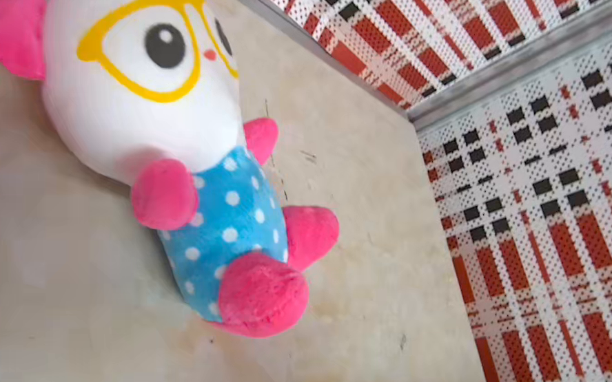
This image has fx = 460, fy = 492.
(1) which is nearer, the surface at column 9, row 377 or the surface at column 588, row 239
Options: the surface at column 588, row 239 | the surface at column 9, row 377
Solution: the surface at column 9, row 377
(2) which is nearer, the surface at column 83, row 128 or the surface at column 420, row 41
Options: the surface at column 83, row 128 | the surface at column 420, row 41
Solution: the surface at column 83, row 128
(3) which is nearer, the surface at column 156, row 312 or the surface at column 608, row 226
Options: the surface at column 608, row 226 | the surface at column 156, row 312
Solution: the surface at column 156, row 312
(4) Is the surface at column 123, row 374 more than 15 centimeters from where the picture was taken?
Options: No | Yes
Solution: Yes
